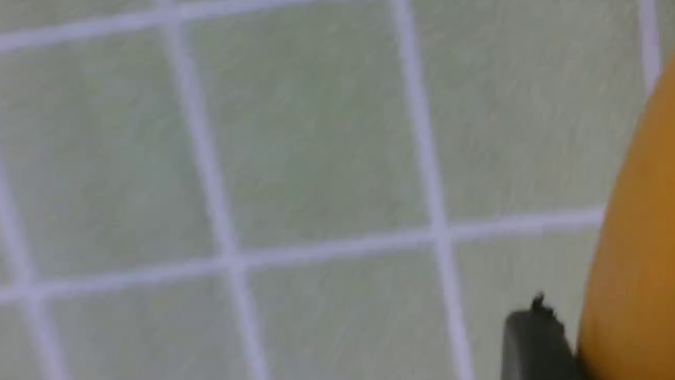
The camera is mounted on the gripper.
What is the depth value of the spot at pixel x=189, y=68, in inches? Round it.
7 in
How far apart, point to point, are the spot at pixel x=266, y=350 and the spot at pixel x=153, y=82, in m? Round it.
0.06 m
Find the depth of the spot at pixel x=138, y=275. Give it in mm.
184 mm
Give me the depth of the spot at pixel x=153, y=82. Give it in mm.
171 mm
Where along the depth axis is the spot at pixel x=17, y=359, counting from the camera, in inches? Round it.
8 in
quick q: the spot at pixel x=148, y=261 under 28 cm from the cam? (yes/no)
yes
